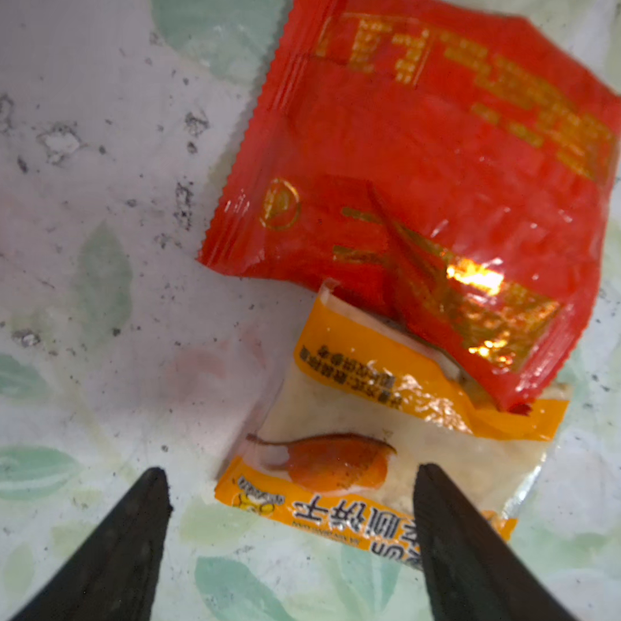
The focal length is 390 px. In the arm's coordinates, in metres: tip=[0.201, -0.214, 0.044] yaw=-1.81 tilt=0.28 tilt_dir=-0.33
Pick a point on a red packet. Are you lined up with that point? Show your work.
Red packet: pixel (421, 179)
Going straight down, the gripper lands at: (289, 452)
Offset right in the picture ≈ 0.030 m
Offset up in the picture ≈ 0.069 m
Picture right, in the arm's axes = (cos(yaw), sin(yaw)) = (cos(-1.81), sin(-1.81)) = (-0.237, -0.972)
Picture up, in the arm's axes = (-sin(yaw), cos(yaw)) = (0.972, -0.237)
Move = offset right × picture right + offset up × picture up = 0.030 × (-0.237, -0.972) + 0.069 × (0.972, -0.237) = (0.060, -0.046) m
Goal = tip + move = (0.201, -0.214) + (0.060, -0.046) = (0.261, -0.260) m
Distance to move = √(0.060² + (-0.046)²) = 0.076 m
Lined up (within 0.02 m)? 0.076 ≥ 0.02, so no
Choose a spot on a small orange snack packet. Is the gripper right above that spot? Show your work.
Small orange snack packet: pixel (375, 410)
Going straight down, the gripper lands at: (289, 452)
Offset right in the picture ≈ 0.023 m
Offset up in the picture ≈ 0.013 m
Picture right, in the arm's axes = (cos(yaw), sin(yaw)) = (cos(-1.81), sin(-1.81)) = (-0.237, -0.972)
Picture up, in the arm's axes = (-sin(yaw), cos(yaw)) = (0.972, -0.237)
Move = offset right × picture right + offset up × picture up = 0.023 × (-0.237, -0.972) + 0.013 × (0.972, -0.237) = (0.007, -0.025) m
Goal = tip + move = (0.201, -0.214) + (0.007, -0.025) = (0.208, -0.239) m
Distance to move = √(0.007² + (-0.025)²) = 0.026 m
Lined up (within 0.02 m)? 0.026 ≥ 0.02, so no
